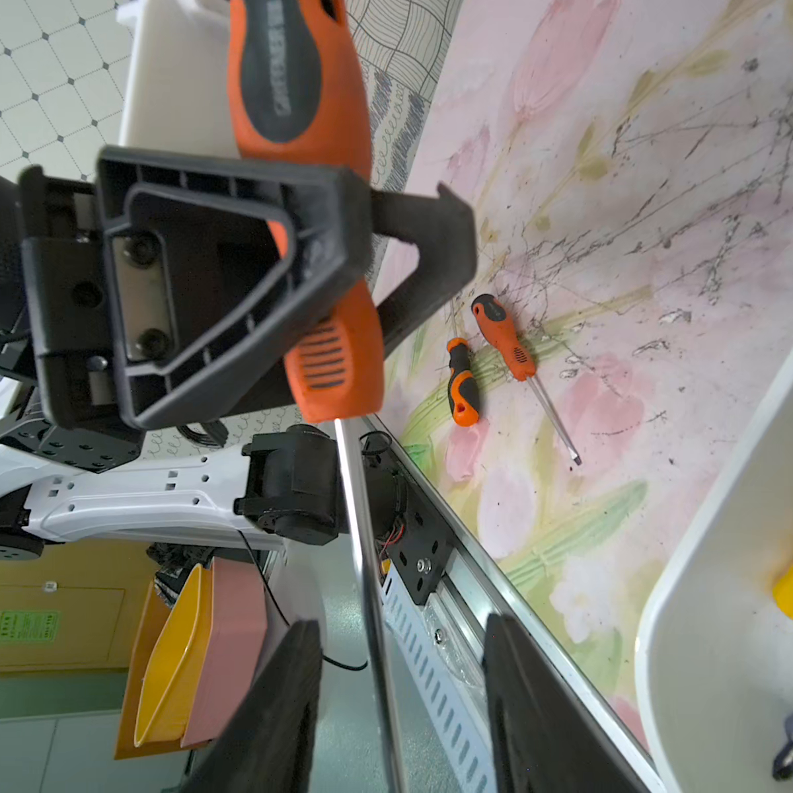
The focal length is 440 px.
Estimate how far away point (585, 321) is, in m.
0.301
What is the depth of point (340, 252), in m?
0.073
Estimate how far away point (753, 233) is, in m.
0.222
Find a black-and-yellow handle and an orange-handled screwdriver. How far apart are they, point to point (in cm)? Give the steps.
Black-and-yellow handle: at (462, 386), depth: about 37.3 cm
Orange-handled screwdriver: at (497, 328), depth: about 34.9 cm
Difference in the image plane: about 4.9 cm
Depth difference = 37.3 - 34.9 = 2.4 cm
Distance = sqrt(difference in the image plane^2 + depth difference^2) = sqrt(4.9^2 + 2.4^2) = 5.5 cm
